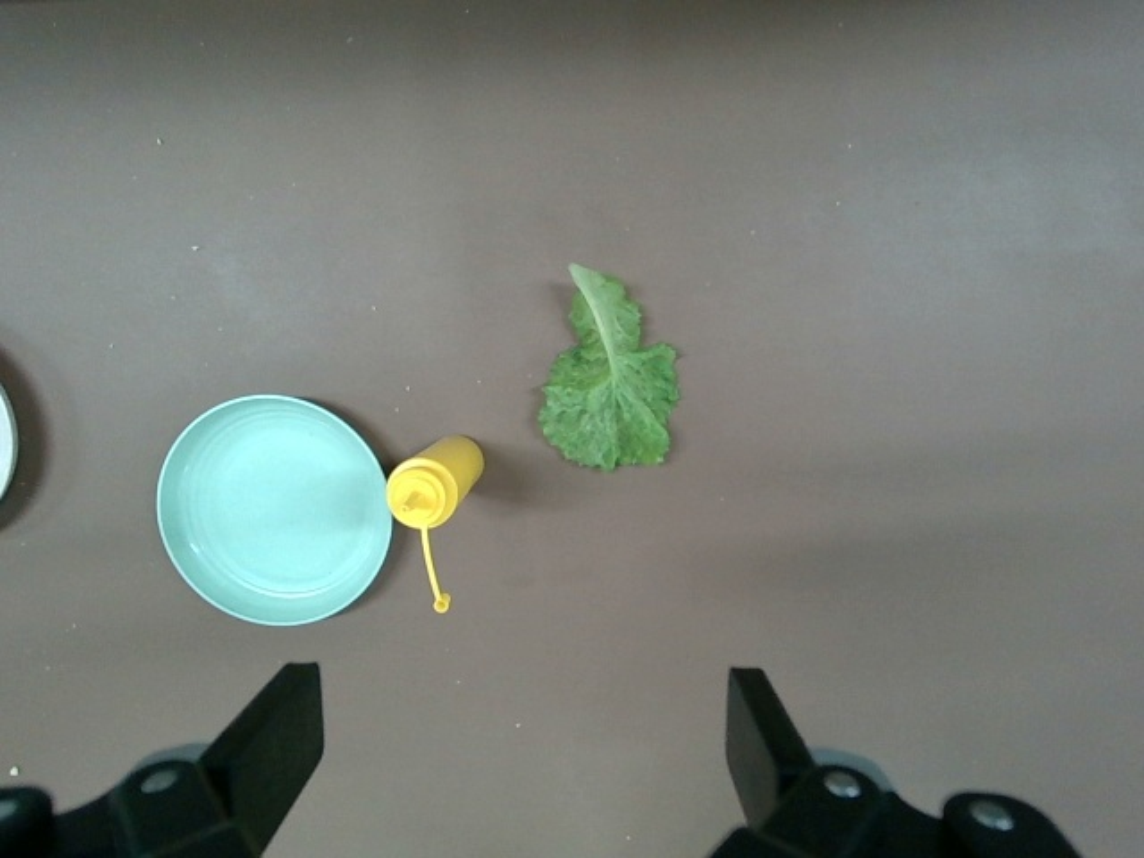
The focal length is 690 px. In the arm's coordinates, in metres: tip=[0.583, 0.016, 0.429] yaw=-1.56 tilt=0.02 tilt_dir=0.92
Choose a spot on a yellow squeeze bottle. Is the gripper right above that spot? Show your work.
Yellow squeeze bottle: pixel (431, 483)
Spot straight below the gripper: (568, 451)
Gap right in the picture ≈ -0.084 m
Gap up in the picture ≈ 0.000 m
Picture right, in the arm's axes = (cos(yaw), sin(yaw)) = (cos(-1.56), sin(-1.56)) = (0.011, -1.000)
Picture up, in the arm's axes = (-sin(yaw), cos(yaw)) = (1.000, 0.011)
Move = gap right × picture right + gap up × picture up = -0.084 × (0.011, -1.000) + 0.000 × (1.000, 0.011) = (-0.001, 0.084) m
Target = tip + move = (0.583, 0.016) + (-0.001, 0.084) = (0.582, 0.100) m
Length of the move = √((-0.001)² + 0.084²) = 0.084 m
Lined up (within 0.02 m)? 0.084 ≥ 0.02, so no
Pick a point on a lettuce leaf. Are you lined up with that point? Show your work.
Lettuce leaf: pixel (610, 392)
Spot straight below the gripper: (568, 451)
Gap right in the picture ≈ 0.035 m
Gap up in the picture ≈ 0.051 m
Picture right, in the arm's axes = (cos(yaw), sin(yaw)) = (cos(-1.56), sin(-1.56)) = (0.011, -1.000)
Picture up, in the arm's axes = (-sin(yaw), cos(yaw)) = (1.000, 0.011)
Move = gap right × picture right + gap up × picture up = 0.035 × (0.011, -1.000) + 0.051 × (1.000, 0.011) = (0.051, -0.034) m
Target = tip + move = (0.583, 0.016) + (0.051, -0.034) = (0.634, -0.018) m
Length of the move = √(0.051² + (-0.034)²) = 0.061 m
Lined up (within 0.02 m)? 0.061 ≥ 0.02, so no
